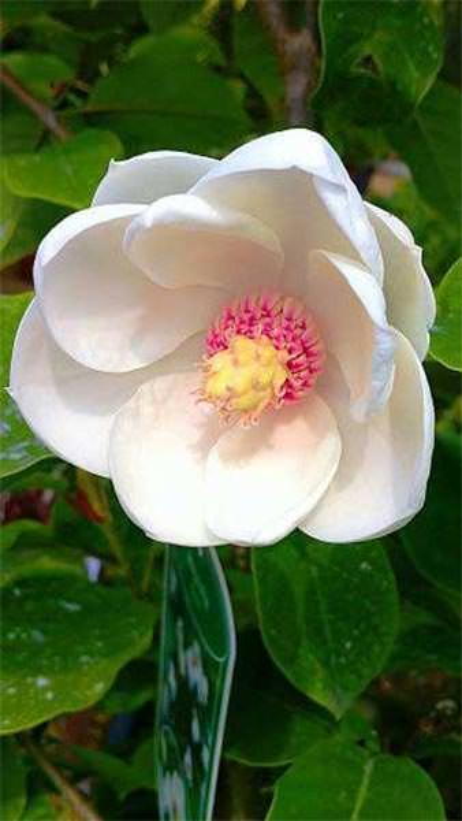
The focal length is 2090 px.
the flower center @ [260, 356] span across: 2.6 centimeters
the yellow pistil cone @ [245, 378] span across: 1.6 centimeters
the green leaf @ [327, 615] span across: 5.0 centimeters
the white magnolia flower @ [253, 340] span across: 10.1 centimeters
